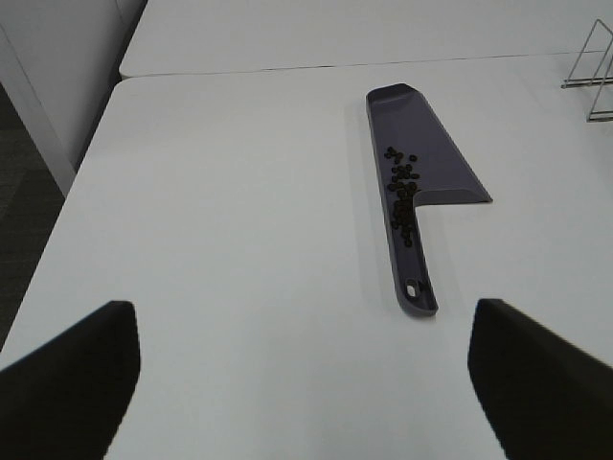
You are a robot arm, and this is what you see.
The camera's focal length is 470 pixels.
Is it more than 600 mm from the camera to the surface at x=326, y=47?
A) No B) Yes
B
Next, the distance between the surface at x=196, y=141 and the surface at x=478, y=262.
A) 530 mm B) 233 mm C) 352 mm D) 155 mm
C
Quick check: how far is the surface at x=326, y=47 from the surface at x=312, y=402?
A) 891 mm B) 540 mm
B
Does the gap between the lens and the surface at x=196, y=141 exceed 760 mm?
A) No B) Yes
A
I'm wondering how far the surface at x=304, y=343 is from the surface at x=260, y=410.
A) 63 mm B) 180 mm C) 107 mm
A
Looking at this photo, what's the depth of the surface at x=312, y=402?
A) 755 mm B) 361 mm C) 1578 mm
B
Which object has the greater depth, the surface at x=304, y=343 or the surface at x=560, y=211?
A) the surface at x=304, y=343 B) the surface at x=560, y=211
B
What depth does the camera see the surface at x=478, y=262 at?
A) 448 mm B) 786 mm
A
